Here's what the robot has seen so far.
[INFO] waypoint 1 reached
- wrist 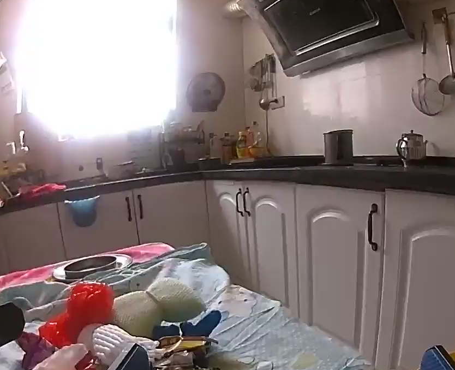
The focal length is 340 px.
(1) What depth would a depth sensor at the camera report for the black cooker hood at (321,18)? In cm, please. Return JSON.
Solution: {"value_cm": 150.1}
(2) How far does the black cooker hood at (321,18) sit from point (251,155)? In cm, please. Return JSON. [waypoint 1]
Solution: {"value_cm": 97.0}
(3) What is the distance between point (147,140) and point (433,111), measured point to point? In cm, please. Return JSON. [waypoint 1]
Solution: {"value_cm": 177.5}
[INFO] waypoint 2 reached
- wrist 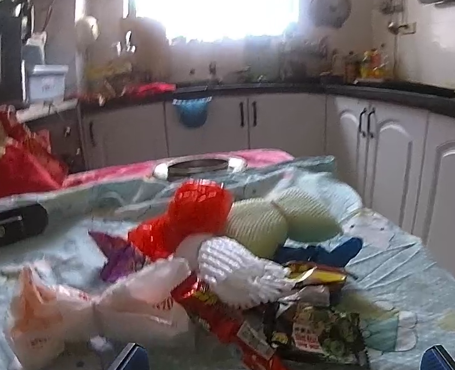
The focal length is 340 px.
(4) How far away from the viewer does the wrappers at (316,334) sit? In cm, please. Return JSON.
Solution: {"value_cm": 21.3}
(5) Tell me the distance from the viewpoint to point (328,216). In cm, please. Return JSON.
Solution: {"value_cm": 33.4}
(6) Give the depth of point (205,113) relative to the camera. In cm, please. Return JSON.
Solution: {"value_cm": 160.2}
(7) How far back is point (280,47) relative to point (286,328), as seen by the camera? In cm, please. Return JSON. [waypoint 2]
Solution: {"value_cm": 187.7}
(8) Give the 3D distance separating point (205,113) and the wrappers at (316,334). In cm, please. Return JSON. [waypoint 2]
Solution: {"value_cm": 147.1}
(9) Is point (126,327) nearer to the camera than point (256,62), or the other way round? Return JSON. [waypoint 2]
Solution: {"value": "point (126,327)"}
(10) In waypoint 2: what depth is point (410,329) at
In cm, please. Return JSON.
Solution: {"value_cm": 22.6}
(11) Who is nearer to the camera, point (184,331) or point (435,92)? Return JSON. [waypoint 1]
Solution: {"value": "point (184,331)"}
